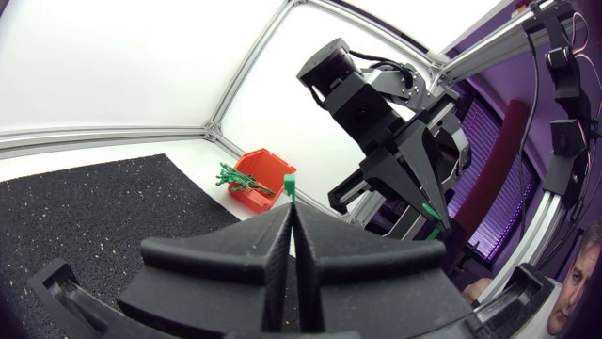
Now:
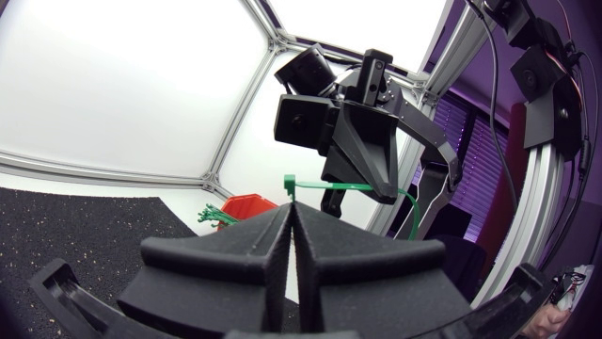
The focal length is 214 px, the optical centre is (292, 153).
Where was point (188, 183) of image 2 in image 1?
[190, 133]
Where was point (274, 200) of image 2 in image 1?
[281, 154]
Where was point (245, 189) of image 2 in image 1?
[249, 141]
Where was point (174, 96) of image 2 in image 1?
[185, 42]
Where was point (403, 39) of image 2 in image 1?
[436, 22]
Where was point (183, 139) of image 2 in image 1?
[189, 88]
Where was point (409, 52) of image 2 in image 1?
[437, 37]
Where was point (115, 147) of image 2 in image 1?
[116, 101]
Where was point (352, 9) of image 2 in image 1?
out of view
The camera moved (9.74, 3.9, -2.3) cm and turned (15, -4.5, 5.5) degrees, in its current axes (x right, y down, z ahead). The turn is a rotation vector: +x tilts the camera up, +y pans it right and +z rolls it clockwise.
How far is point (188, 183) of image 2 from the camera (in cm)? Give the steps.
Same point in image 1: (190, 133)
Lens distortion: too large to triangulate
Estimated depth: about 79.3 cm
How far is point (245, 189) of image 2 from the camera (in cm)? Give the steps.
Same point in image 1: (249, 141)
Lens distortion: small
Corrected for the turn = (249, 141) rotated by (-15, 4.5, -5.5) degrees = (267, 201)
Disparity in x = 267 - 245 = 22 px
Pixels from centre = 267 - 292 = -25 px
Depth = (focal length * move right - pixels from centre * move ahead) / disparity = (214 * 9.74 - (-25) * (-2.3)) / 22 = (2084.36 - 57.5) / 22 = 2026.86 / 22 = 92.1 cm
